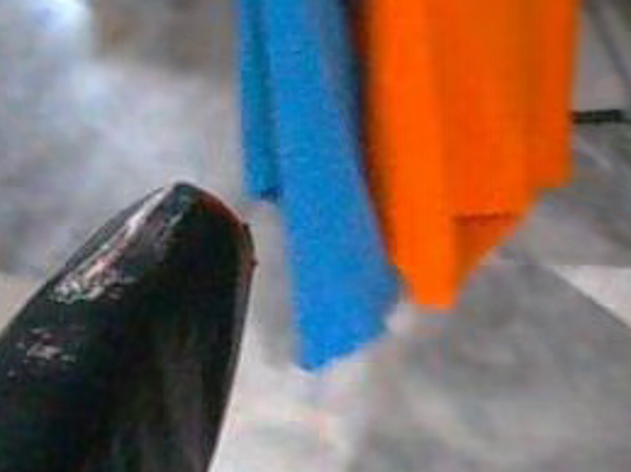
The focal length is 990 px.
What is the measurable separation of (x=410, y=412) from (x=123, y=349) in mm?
968

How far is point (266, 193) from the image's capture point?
766 millimetres

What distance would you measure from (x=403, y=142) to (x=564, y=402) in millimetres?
410

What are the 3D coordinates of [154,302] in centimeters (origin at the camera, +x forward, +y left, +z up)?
(8.0, 1.2, -0.5)

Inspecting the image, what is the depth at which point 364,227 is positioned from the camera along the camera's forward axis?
0.779 meters

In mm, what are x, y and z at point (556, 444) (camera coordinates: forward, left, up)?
(972, -243, -210)

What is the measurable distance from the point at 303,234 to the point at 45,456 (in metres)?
0.672

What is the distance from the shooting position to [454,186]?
80.6cm

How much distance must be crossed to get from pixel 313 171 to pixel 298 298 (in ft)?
0.350

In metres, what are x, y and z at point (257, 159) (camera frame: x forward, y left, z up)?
(0.751, 0.041, 0.058)

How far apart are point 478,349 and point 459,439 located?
0.406ft

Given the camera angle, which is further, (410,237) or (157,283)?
(410,237)

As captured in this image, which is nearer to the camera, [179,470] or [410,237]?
[179,470]

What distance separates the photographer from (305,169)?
2.345ft

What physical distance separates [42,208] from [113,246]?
1.266 metres

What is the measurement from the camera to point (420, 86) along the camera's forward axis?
71.5 cm

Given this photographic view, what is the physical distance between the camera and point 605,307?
1102 mm

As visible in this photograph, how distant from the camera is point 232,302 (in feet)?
0.326

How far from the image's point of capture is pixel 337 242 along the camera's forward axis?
754 mm

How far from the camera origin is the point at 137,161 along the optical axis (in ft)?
4.490
